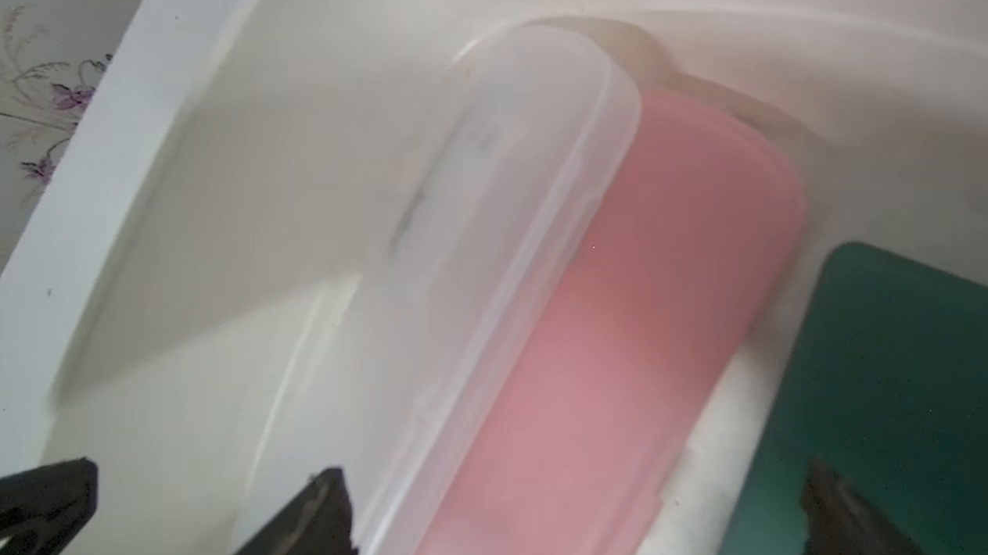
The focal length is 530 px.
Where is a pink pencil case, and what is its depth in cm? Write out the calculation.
Position in the image: (623, 302)
Endpoints: (512, 372), (677, 453)
Span in pixels = sqrt((677 - 512)^2 + (453 - 372)^2) = 184 px
True span: about 5.9 cm
Distance = focal length * true span / span in pixels = 530 * 5.9 / 184 = 17.0 cm
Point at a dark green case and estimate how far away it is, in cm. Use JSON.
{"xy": [950, 424], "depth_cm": 11.6}
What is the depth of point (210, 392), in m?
0.20
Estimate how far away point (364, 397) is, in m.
0.20
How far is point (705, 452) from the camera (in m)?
0.15
